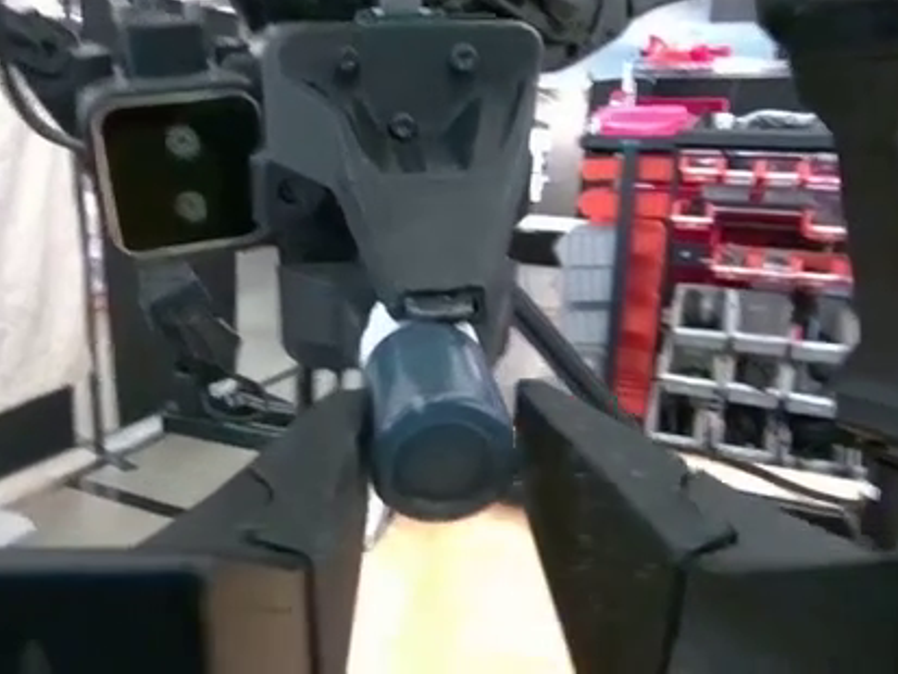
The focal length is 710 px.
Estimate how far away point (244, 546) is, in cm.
5.9
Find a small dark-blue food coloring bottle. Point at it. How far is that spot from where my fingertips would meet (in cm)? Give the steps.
Where the fingertips would meet: at (446, 407), depth ≈ 10.9 cm
Small dark-blue food coloring bottle: at (435, 425), depth ≈ 9.5 cm
Forward = object depth − fingertip depth = 9.5 − 10.9 = -1.4 cm
Right of the fingertips ≈ -0.3 cm
Down from the fingertips ≈ 0.0 cm
Straight-line distance = √(forward² + right² + down²) = √((-1.4)² + (-0.3)² + 0.0²) = 1.4 cm
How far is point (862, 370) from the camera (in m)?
0.48
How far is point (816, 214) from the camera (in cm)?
185.3
